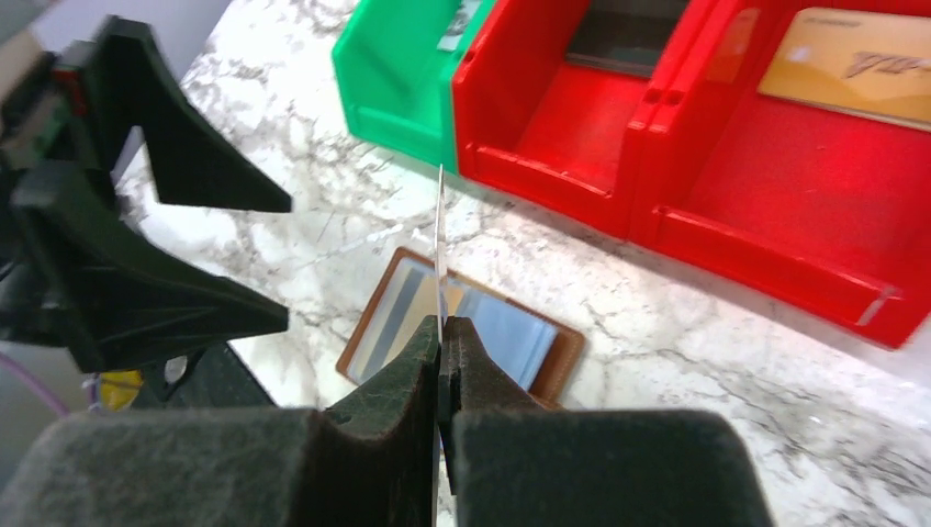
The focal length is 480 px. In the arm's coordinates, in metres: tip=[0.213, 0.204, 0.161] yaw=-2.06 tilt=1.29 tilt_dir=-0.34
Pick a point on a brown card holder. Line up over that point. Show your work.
Brown card holder: at (563, 354)
Where the gripper would land: (576, 381)
Gap right in the image ≈ -0.001 m
Gap up in the image ≈ 0.013 m
Image right, in the arm's axes = (cos(yaw), sin(yaw)) = (cos(-2.06), sin(-2.06)) = (-0.470, -0.883)
Image up, in the arm's axes = (-sin(yaw), cos(yaw)) = (0.883, -0.470)
Move = gap right · image right + gap up · image up = -0.001 · (-0.470, -0.883) + 0.013 · (0.883, -0.470) = (0.012, -0.005) m
Target = tip + move = (0.213, 0.204) + (0.012, -0.005) = (0.225, 0.199) m
Length of the move = √(0.012² + (-0.005)²) = 0.013 m
Lined up to begin with (within 0.02 m)? 0.013 < 0.02, so yes
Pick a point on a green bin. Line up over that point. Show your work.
Green bin: at (395, 70)
Where the gripper would land: (576, 381)
Gap right in the image ≈ -0.112 m
Gap up in the image ≈ 0.246 m
Image right, in the arm's axes = (cos(yaw), sin(yaw)) = (cos(-2.06), sin(-2.06)) = (-0.470, -0.883)
Image up, in the arm's axes = (-sin(yaw), cos(yaw)) = (0.883, -0.470)
Move = gap right · image right + gap up · image up = -0.112 · (-0.470, -0.883) + 0.246 · (0.883, -0.470) = (0.270, -0.017) m
Target = tip + move = (0.213, 0.204) + (0.270, -0.017) = (0.483, 0.187) m
Length of the move = √(0.270² + (-0.017)²) = 0.271 m
Lined up to begin with (within 0.02 m)? 0.271 ≥ 0.02, so no
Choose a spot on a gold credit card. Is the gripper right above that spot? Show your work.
Gold credit card: at (851, 60)
Where the gripper would land: (576, 381)
Gap right in the image ≈ 0.164 m
Gap up in the image ≈ 0.149 m
Image right, in the arm's axes = (cos(yaw), sin(yaw)) = (cos(-2.06), sin(-2.06)) = (-0.470, -0.883)
Image up, in the arm's axes = (-sin(yaw), cos(yaw)) = (0.883, -0.470)
Move = gap right · image right + gap up · image up = 0.164 · (-0.470, -0.883) + 0.149 · (0.883, -0.470) = (0.054, -0.215) m
Target = tip + move = (0.213, 0.204) + (0.054, -0.215) = (0.267, -0.011) m
Length of the move = √(0.054² + (-0.215)²) = 0.222 m
Lined up (within 0.02 m)? 0.222 ≥ 0.02, so no
